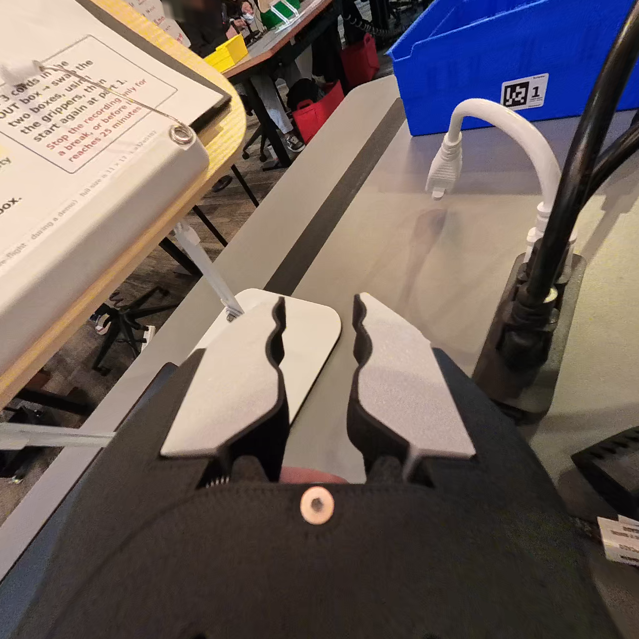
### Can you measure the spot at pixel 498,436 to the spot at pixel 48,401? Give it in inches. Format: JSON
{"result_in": 77.5}

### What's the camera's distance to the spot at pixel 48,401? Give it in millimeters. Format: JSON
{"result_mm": 1367}

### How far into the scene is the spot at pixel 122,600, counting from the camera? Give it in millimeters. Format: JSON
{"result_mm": 39}

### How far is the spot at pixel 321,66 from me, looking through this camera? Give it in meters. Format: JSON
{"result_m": 2.633}

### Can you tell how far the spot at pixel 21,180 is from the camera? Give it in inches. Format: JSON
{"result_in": 5.0}

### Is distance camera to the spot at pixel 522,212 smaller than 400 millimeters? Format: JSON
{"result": true}

